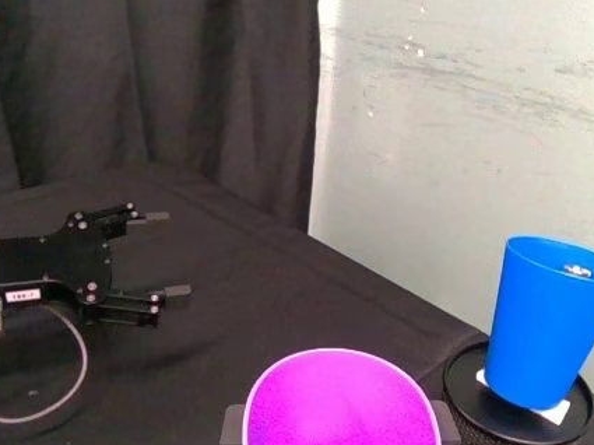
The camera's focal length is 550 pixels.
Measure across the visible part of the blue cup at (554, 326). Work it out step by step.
True size ≈ 9.3 cm
Endpoints: (539, 408), (571, 245)
Size in the image = sqrt((571 - 539)^2 + (408 - 245)^2) = 166 px
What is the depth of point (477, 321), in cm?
89.6
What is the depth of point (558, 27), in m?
0.67
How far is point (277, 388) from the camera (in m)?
0.16
